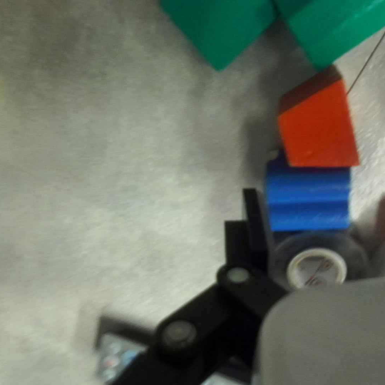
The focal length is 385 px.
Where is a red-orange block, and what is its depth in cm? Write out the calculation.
Pixel: (322, 128)
Edge pixels: (278, 128), (349, 114)
Size in the image = √((349 - 278)² + (128 - 114)²) = 72 px
Real size ≈ 3.0 cm
Distance = focal length × real size / size in the image = 385 × 3.0 / 72 = 16.0 cm
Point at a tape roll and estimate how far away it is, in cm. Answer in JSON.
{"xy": [317, 275], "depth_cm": 22.0}
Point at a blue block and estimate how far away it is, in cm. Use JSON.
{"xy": [307, 200], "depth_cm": 19.1}
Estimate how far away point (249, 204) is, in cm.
13.2
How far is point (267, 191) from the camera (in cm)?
19.0
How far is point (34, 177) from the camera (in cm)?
24.6
